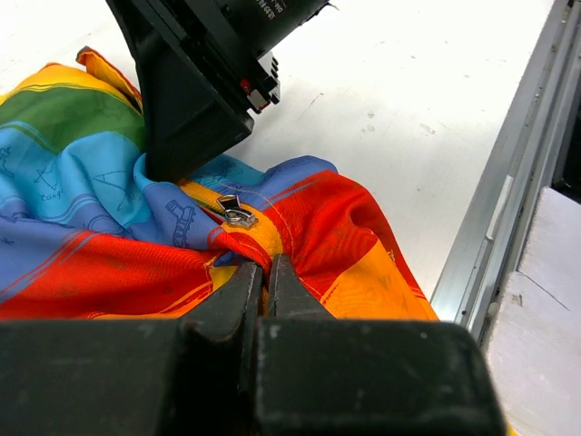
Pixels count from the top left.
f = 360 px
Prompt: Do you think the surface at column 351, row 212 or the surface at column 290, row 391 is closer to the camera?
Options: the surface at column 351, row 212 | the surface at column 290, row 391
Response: the surface at column 290, row 391

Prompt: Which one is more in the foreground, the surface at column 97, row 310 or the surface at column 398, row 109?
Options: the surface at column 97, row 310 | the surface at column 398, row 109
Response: the surface at column 97, row 310

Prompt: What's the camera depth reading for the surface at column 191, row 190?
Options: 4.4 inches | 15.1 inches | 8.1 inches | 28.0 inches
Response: 8.1 inches

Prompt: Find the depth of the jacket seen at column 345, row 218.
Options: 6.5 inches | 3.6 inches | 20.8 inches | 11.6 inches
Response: 6.5 inches

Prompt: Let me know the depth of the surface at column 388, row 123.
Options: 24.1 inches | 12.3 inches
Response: 12.3 inches

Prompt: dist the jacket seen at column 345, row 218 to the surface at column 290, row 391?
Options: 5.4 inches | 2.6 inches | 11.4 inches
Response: 5.4 inches

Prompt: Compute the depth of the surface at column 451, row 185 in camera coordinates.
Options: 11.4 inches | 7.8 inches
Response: 11.4 inches

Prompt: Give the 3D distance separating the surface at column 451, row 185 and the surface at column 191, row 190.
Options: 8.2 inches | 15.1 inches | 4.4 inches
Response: 8.2 inches

